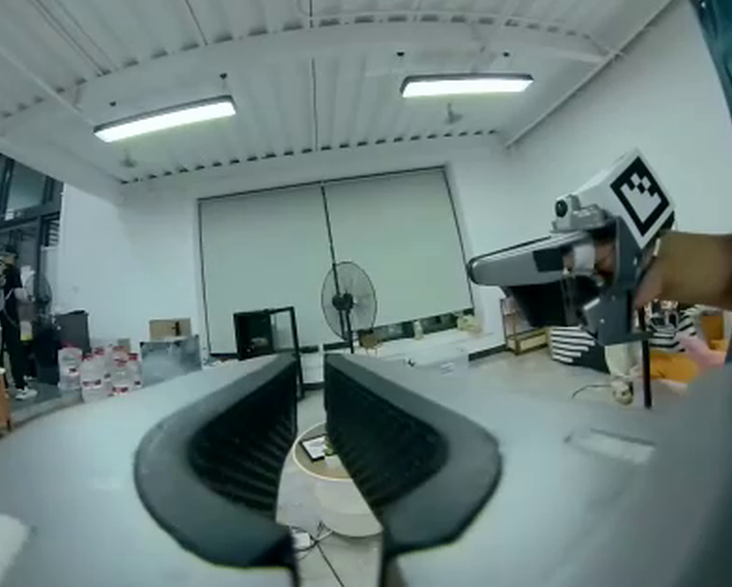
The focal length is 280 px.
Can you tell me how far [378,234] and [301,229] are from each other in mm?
1029

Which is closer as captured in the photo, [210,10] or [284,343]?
[210,10]

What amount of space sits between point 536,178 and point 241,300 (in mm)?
4458

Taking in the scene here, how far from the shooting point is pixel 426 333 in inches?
154.45

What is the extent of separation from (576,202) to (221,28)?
2106mm

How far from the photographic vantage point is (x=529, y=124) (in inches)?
121.60

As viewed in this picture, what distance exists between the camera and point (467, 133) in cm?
355.9

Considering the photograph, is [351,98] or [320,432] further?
[351,98]

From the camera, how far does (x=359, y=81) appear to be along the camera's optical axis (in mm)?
2028

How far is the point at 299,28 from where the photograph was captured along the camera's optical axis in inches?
51.31

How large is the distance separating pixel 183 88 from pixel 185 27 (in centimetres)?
64.4

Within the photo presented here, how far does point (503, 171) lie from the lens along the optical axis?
12.451 ft

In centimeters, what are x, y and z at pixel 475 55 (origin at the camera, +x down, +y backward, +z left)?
(-199.4, -187.2, -106.1)

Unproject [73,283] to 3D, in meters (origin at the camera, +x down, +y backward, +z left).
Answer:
(0.124, -2.899, 4.245)

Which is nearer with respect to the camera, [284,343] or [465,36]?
[465,36]

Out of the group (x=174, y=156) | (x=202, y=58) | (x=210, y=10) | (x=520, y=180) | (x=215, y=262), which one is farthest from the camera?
(x=520, y=180)

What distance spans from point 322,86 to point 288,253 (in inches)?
83.40

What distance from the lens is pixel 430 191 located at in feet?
12.54

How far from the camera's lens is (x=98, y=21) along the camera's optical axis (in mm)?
677

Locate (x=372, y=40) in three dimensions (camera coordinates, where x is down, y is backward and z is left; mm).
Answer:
(-1652, -1400, -109)

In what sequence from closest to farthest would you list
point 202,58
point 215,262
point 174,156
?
point 202,58 < point 174,156 < point 215,262

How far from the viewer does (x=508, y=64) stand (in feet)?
6.72

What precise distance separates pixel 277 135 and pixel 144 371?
3.09 metres
